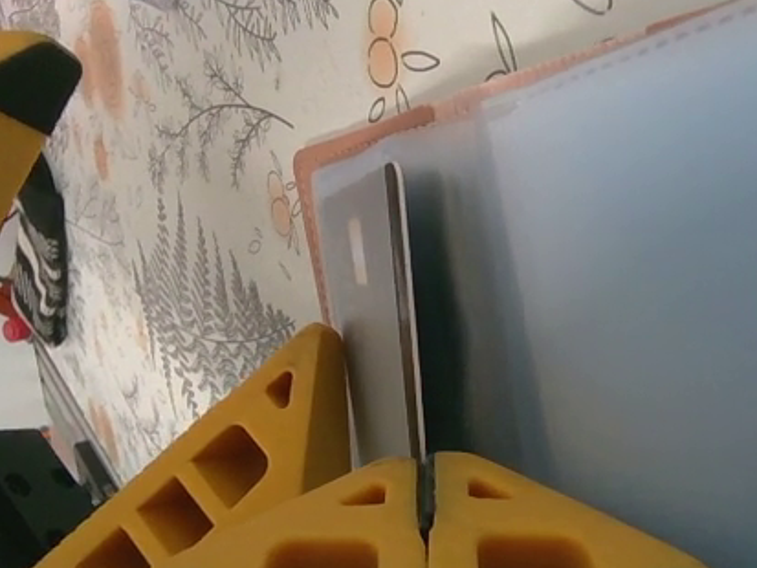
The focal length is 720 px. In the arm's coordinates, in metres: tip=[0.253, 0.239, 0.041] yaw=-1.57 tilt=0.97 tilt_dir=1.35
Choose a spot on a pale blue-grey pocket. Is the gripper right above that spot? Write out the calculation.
Pale blue-grey pocket: pixel (715, 251)
Going straight down, the gripper lands at: (541, 443)
Error right in the picture ≈ 0.023 m
Error up in the picture ≈ 0.034 m
Picture right, in the arm's axes = (cos(yaw), sin(yaw)) = (cos(-1.57), sin(-1.57)) = (0.001, -1.000)
Picture up, in the arm's axes = (-sin(yaw), cos(yaw)) = (1.000, 0.001)
Move = error right * picture right + error up * picture up = 0.023 * (0.001, -1.000) + 0.034 * (1.000, 0.001) = (0.034, -0.023) m
New position = tip + move = (0.253, 0.239) + (0.034, -0.023) = (0.287, 0.216) m
Distance to move = sqrt(0.034^2 + (-0.023)^2) = 0.041 m
Lined up (within 0.02 m)? 0.041 >= 0.02, so no
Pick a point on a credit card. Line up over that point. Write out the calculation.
Credit card: pixel (367, 316)
Going straight down, the gripper lands at: (541, 443)
Error right in the picture ≈ -0.044 m
Error up in the picture ≈ 0.005 m
Picture right, in the arm's axes = (cos(yaw), sin(yaw)) = (cos(-1.57), sin(-1.57)) = (0.001, -1.000)
Picture up, in the arm's axes = (-sin(yaw), cos(yaw)) = (1.000, 0.001)
Move = error right * picture right + error up * picture up = -0.044 * (0.001, -1.000) + 0.005 * (1.000, 0.001) = (0.005, 0.044) m
New position = tip + move = (0.253, 0.239) + (0.005, 0.044) = (0.258, 0.283) m
Distance to move = sqrt(0.005^2 + 0.044^2) = 0.044 m
Lined up before moving (within 0.02 m)? 0.044 >= 0.02, so no
